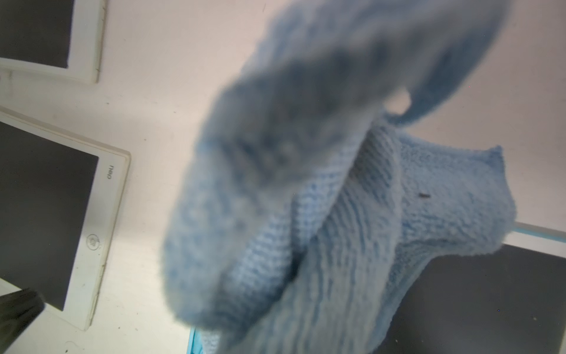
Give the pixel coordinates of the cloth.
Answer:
[337, 229]

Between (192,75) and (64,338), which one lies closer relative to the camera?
(192,75)

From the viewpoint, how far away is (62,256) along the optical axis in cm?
18.3

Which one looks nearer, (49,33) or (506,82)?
(506,82)

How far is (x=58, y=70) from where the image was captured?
17.9 centimetres

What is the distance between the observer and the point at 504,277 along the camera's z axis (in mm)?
138

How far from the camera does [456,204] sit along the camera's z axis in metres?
0.077

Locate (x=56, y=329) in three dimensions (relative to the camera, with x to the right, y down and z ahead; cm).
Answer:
(-21.4, 13.3, 18.6)

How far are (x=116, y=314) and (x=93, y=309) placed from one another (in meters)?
0.023

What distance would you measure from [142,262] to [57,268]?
0.089 metres

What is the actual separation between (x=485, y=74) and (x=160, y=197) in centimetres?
26.0

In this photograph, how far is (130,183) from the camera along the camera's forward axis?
0.172m

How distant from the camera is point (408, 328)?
146 millimetres

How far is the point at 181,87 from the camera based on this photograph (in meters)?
0.164

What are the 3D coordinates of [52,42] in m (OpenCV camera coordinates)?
(-0.209, -0.112, 0.179)

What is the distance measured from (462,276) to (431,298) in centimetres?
2.6

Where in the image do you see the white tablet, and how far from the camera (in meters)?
[101, 229], 0.177 meters

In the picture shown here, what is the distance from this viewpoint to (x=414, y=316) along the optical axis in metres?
0.146
